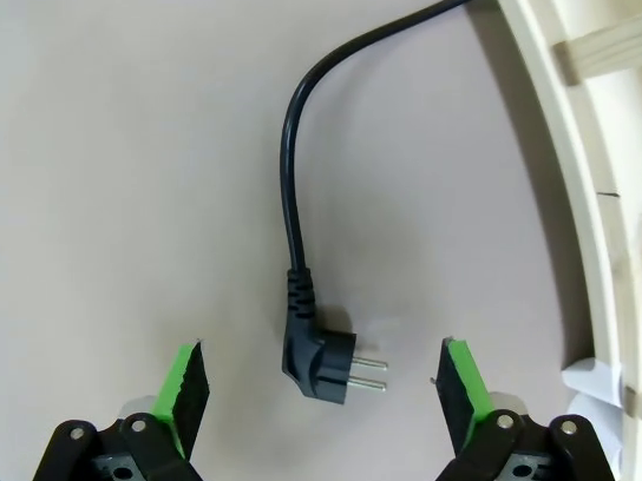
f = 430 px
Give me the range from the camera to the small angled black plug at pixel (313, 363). 0.197m.
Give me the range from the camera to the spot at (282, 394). 0.225m.
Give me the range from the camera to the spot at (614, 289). 0.180m.
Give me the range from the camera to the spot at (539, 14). 0.156m.
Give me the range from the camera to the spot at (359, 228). 0.217m.
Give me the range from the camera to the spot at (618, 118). 0.155m.
